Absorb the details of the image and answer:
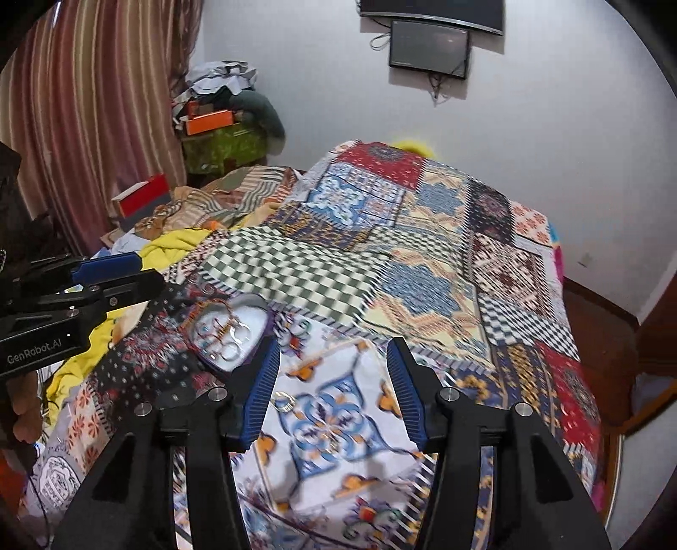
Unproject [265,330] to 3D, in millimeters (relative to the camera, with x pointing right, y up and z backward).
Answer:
(-67, -53, -264)

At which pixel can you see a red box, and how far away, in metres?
(144, 199), 0.938 metres

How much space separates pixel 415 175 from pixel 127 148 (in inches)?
68.95

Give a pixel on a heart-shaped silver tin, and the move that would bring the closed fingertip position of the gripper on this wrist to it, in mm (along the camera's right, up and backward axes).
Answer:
(249, 313), offset (-91, -2, -157)

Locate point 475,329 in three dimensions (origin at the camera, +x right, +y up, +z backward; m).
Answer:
(0.203, -0.070, -0.319)

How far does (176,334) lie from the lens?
0.287 meters

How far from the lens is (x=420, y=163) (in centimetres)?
69.5

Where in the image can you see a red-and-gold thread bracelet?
(203,315)

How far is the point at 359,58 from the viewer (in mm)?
1039

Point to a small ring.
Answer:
[284,401]

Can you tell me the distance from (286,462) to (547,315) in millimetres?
524

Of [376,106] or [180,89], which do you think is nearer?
[376,106]

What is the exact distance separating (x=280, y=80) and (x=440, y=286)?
165.4 centimetres

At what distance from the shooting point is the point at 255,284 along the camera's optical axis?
34.3 centimetres

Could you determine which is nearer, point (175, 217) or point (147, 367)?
point (147, 367)

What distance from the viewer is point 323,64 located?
3.740 feet

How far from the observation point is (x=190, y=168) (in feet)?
4.996

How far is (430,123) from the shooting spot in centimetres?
113.9

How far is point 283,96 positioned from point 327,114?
1.129 feet

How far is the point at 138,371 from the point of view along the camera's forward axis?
236 millimetres

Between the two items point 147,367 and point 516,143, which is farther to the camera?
point 516,143
